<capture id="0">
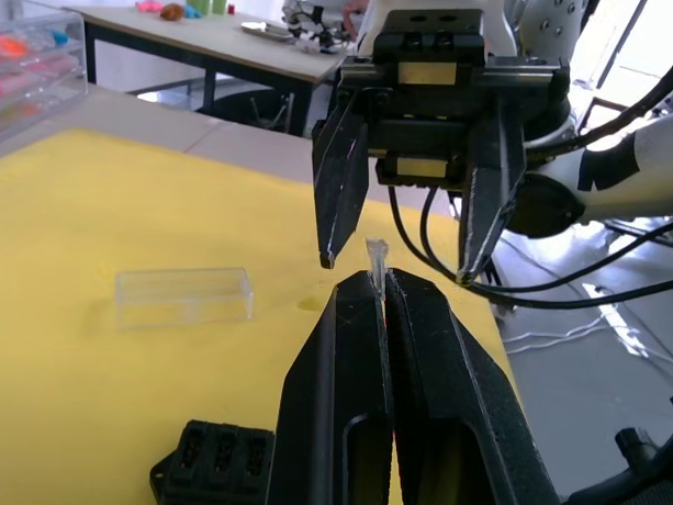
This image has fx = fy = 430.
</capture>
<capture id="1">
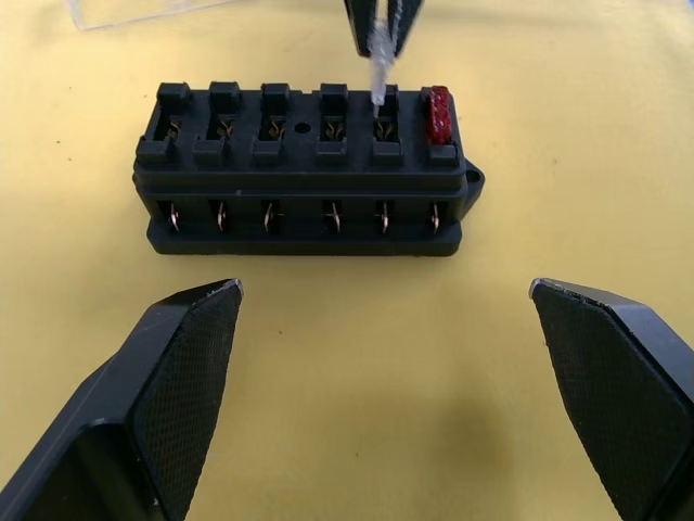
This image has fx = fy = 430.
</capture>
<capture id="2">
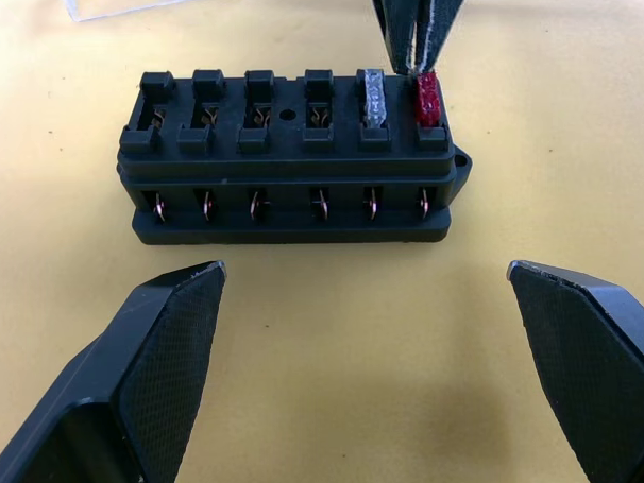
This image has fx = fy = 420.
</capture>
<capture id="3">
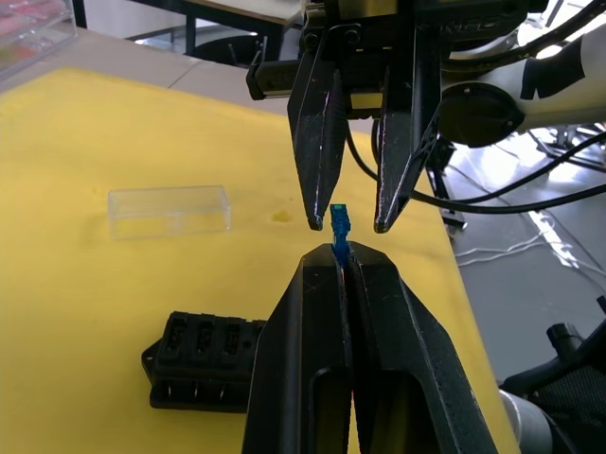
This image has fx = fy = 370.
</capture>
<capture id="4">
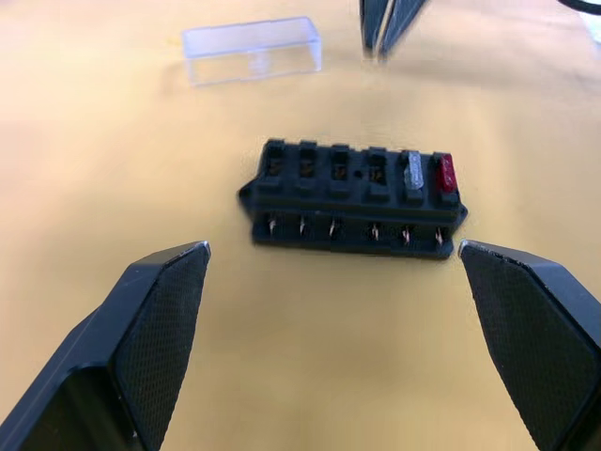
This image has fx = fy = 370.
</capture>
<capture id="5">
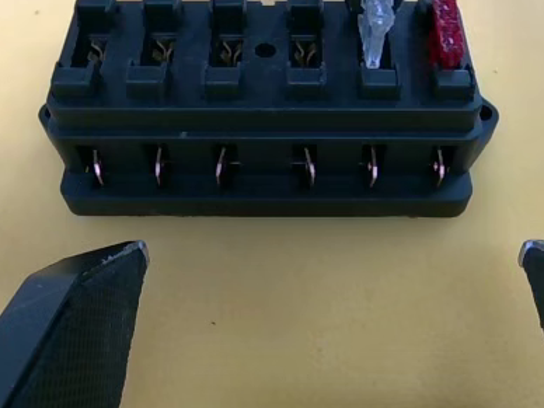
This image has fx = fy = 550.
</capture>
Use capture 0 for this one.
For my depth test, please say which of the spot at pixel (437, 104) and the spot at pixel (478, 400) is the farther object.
spot at pixel (437, 104)

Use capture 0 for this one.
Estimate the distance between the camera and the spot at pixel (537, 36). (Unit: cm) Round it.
23

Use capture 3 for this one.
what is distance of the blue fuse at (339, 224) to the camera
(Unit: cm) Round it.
9

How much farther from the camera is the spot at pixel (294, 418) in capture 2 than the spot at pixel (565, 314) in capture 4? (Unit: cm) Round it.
4

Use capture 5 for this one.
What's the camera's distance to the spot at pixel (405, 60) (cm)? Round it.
12

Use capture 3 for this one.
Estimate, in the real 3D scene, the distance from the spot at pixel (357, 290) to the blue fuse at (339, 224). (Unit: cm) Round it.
2

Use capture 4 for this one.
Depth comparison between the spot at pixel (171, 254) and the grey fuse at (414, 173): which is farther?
grey fuse at (414, 173)

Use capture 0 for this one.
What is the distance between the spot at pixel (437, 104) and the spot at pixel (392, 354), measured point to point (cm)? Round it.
11

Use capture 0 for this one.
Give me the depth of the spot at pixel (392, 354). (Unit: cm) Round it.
7

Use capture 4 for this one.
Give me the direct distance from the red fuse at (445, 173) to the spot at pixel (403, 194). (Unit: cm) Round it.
2

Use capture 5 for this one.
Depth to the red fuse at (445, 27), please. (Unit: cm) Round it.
12

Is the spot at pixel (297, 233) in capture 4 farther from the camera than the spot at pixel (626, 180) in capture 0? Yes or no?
no

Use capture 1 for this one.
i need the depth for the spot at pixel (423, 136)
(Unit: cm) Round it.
13

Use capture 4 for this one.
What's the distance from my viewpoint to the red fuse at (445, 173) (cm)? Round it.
16

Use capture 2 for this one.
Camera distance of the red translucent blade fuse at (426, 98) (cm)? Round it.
12

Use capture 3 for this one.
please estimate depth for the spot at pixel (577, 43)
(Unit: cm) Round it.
24

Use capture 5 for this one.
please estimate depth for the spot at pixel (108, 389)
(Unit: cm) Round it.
8

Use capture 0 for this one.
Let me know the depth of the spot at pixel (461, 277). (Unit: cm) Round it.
11

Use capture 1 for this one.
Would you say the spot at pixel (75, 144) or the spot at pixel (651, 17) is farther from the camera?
spot at pixel (651, 17)

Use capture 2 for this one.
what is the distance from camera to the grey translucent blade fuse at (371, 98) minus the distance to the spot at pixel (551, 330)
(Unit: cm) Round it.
4

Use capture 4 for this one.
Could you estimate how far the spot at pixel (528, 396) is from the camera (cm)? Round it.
7

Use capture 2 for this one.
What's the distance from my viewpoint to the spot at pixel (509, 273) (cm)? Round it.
10

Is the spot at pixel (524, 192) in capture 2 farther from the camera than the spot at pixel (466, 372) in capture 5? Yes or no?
yes

